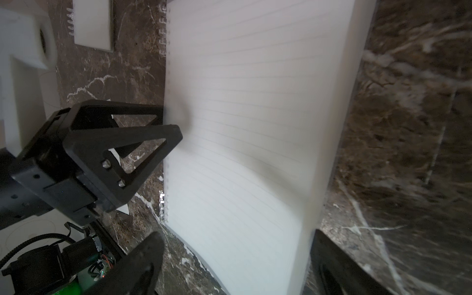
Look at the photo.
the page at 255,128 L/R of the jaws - right
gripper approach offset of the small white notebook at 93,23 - 27.3 centimeters
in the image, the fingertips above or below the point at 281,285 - above
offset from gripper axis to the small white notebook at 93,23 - 24.2 centimeters to the left, 13.7 centimeters up
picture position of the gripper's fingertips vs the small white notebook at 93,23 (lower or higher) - lower
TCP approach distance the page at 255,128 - 6.8 centimeters
